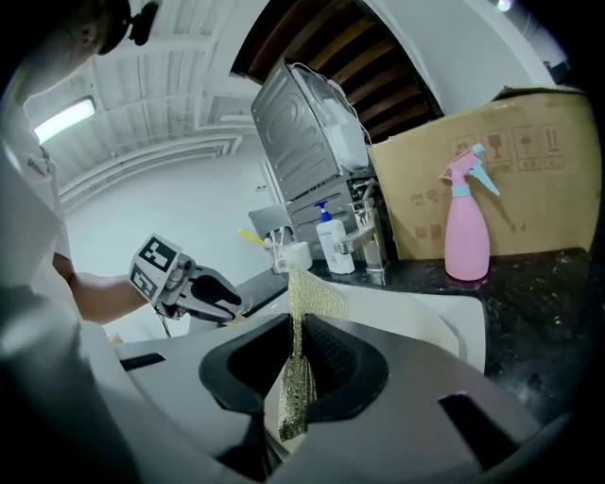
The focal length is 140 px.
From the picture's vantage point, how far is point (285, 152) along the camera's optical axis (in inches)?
30.76

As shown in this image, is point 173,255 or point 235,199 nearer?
point 173,255

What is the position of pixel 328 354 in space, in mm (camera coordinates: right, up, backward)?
(17, -70, -74)

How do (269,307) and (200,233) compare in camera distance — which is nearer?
(269,307)

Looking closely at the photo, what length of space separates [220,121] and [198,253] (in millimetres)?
1859

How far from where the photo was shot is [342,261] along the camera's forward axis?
0.361m

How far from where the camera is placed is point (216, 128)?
143.0 centimetres

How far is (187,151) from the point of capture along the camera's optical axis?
1.583 m

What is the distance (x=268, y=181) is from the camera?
2560 mm

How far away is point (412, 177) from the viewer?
0.222 m

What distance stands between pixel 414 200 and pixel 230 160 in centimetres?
274.1

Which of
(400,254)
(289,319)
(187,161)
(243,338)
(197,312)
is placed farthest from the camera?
(187,161)

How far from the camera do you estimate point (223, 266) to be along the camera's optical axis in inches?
79.40

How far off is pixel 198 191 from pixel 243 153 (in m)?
1.074

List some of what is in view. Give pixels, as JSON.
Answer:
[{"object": "flat golden mesh scrubber", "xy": [296, 388]}]

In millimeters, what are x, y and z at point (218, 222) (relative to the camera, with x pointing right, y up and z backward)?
(-1262, 298, -2023)

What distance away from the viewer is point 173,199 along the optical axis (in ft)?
5.404

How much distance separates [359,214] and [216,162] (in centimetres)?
262.5
